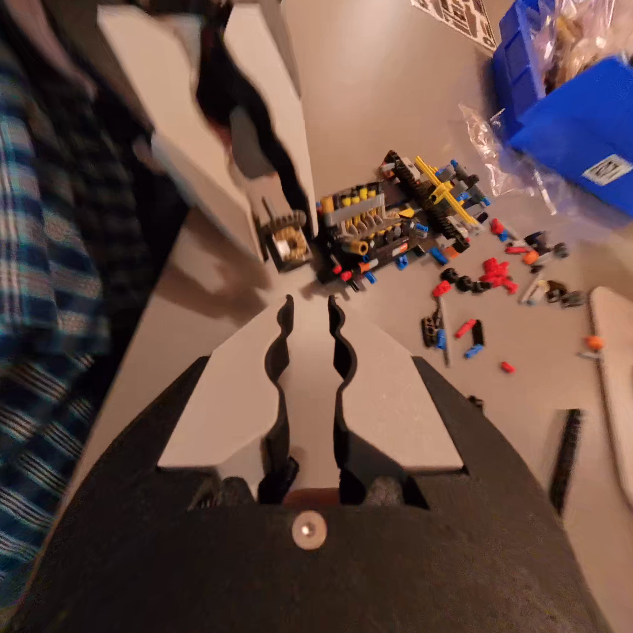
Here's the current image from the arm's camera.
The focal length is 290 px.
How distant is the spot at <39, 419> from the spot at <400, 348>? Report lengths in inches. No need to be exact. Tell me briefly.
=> It's about 7 inches.
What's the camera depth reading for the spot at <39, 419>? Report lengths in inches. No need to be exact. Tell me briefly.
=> I'd estimate 6 inches.
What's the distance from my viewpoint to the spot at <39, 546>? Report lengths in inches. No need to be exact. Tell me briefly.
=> 8 inches.
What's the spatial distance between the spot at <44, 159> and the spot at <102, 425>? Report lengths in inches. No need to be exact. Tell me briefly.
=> It comes to 5 inches.
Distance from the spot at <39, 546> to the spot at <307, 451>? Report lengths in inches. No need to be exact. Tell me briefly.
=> Straight line: 8 inches.
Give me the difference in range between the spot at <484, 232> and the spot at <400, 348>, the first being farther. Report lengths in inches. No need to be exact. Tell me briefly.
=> Roughly 8 inches farther from the camera.
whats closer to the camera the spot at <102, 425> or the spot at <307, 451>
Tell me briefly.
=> the spot at <102, 425>
